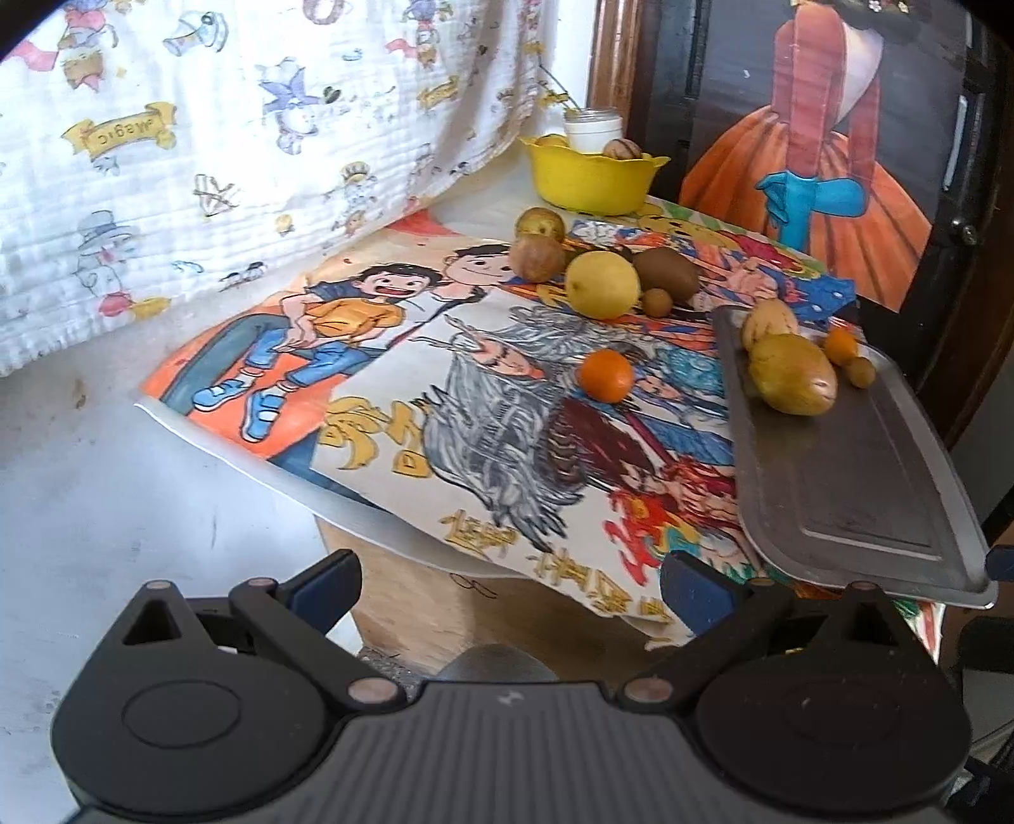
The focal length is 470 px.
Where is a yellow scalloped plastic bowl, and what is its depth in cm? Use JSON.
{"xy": [596, 184], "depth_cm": 55.1}
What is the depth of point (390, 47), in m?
0.273
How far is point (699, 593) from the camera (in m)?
0.112
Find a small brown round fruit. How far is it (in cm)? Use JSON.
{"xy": [537, 258], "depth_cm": 37.8}
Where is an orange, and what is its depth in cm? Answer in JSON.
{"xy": [603, 373], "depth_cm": 26.2}
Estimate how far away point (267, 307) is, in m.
0.326
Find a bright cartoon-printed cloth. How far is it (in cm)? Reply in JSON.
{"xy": [181, 149], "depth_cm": 18.0}
